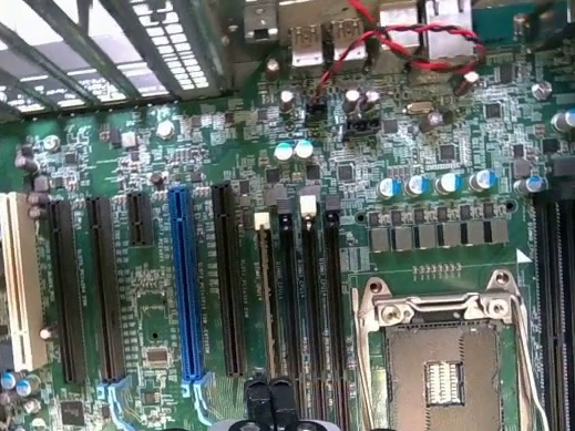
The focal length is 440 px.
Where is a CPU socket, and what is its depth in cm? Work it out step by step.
Pixel: (444, 382)
Opposite edges: (359, 378), (531, 366)
Size in the image = √((531 - 359)² + (378 - 366)²) = 172 px
True size ≈ 7.6 cm
Distance = focal length · true size / size in the image = 440 · 7.6 / 172 = 19.4 cm
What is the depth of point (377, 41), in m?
0.17
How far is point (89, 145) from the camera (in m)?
0.21
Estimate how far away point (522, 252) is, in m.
0.19
